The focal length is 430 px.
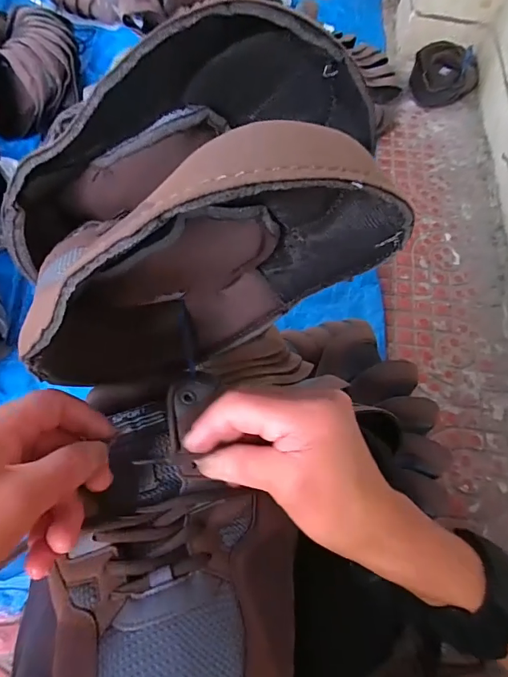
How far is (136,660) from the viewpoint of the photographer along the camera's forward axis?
18.6cm

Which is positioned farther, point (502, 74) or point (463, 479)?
point (502, 74)

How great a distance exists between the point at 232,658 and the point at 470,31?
5.173 feet

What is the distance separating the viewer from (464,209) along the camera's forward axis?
3.424ft

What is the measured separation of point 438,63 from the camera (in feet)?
3.995

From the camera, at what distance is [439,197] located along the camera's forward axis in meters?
1.060

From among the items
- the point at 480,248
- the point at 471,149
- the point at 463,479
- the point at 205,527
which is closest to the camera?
the point at 205,527

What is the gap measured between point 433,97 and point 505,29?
0.207m

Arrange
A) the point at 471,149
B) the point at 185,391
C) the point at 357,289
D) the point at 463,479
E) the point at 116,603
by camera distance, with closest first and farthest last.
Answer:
the point at 116,603, the point at 185,391, the point at 463,479, the point at 357,289, the point at 471,149

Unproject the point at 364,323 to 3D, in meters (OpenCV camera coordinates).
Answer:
(0.165, -0.022, 0.637)

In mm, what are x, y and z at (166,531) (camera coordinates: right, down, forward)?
(-47, 103, 227)

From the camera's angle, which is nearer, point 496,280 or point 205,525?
point 205,525

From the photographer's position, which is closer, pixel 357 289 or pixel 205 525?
pixel 205 525

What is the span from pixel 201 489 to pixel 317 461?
87mm

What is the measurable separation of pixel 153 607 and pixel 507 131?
1235 millimetres

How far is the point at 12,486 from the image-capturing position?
0.175 metres

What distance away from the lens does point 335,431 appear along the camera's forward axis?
18.9 centimetres

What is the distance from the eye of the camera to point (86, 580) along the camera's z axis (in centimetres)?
22.3

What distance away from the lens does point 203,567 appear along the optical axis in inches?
8.47

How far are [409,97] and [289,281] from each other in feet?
4.000

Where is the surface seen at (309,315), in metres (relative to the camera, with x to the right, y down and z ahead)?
(0.116, -0.047, 0.891)

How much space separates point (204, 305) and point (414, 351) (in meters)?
0.676

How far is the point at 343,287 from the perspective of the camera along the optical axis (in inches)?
35.65
